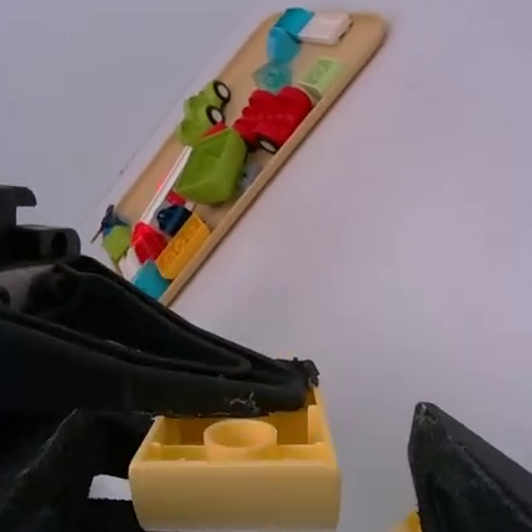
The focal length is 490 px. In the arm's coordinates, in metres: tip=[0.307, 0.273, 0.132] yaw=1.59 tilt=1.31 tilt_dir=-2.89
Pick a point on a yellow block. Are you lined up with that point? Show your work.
Yellow block: pixel (236, 495)
Spot straight below the gripper: (250, 433)
Gap right in the image ~ 0.009 m, after correcting for the viewing angle (in raw pixels, the point is left of the landing spot)
Gap up in the image ~ -0.017 m
Image right, in the arm's axes = (cos(yaw), sin(yaw)) = (cos(1.59), sin(1.59)) = (-0.019, 1.000)
Image up, in the arm's axes = (-sin(yaw), cos(yaw)) = (-1.000, -0.019)
Move = gap right * image right + gap up * image up = 0.009 * (-0.019, 1.000) + (-0.017) * (-1.000, -0.019) = (0.017, 0.009) m
Target = tip + move = (0.307, 0.273) + (0.017, 0.009) = (0.324, 0.282) m
Length of the move = sqrt(0.017**2 + 0.009**2) = 0.019 m
Lined up (within 0.02 m)? 0.019 < 0.02, so yes
